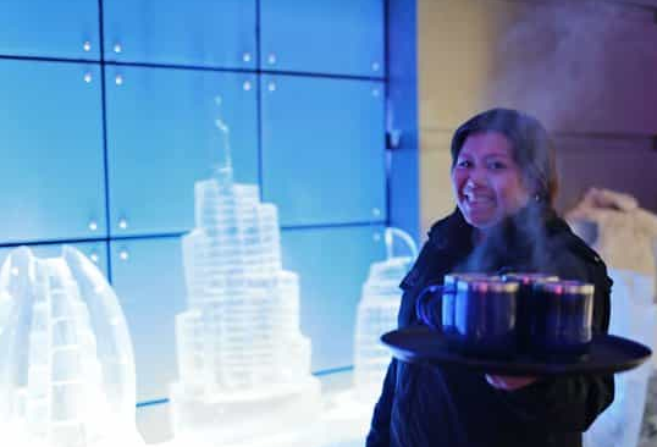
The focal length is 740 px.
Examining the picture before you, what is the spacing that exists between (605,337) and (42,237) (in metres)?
2.12

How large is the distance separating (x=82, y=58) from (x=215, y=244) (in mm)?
869

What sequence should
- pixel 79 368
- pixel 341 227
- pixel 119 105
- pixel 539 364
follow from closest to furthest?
pixel 539 364
pixel 79 368
pixel 119 105
pixel 341 227

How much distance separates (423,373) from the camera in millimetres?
1551

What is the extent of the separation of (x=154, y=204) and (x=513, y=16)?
2.03m

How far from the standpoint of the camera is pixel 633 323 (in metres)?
3.20

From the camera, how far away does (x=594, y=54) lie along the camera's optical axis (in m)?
4.04

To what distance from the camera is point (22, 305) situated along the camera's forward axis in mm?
2445

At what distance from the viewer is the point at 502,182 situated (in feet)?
4.91

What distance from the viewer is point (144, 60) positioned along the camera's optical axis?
2955 millimetres

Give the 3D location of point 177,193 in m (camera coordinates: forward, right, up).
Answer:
(3.03, -0.62, 0.12)

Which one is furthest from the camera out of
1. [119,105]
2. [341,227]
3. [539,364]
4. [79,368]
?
[341,227]

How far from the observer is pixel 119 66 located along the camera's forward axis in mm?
2896

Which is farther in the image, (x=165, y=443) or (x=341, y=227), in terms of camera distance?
(x=341, y=227)

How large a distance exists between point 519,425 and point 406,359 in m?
0.38

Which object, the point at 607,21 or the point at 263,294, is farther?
the point at 607,21

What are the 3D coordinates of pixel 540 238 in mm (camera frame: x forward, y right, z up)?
(1492, 428, -31)

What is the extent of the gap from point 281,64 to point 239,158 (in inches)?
18.4

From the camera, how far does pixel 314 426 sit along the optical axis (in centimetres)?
291

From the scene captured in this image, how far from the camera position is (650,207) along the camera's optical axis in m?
4.47

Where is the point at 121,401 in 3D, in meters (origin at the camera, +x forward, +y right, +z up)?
(2.57, -0.72, -0.62)

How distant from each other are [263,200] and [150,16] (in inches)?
34.7
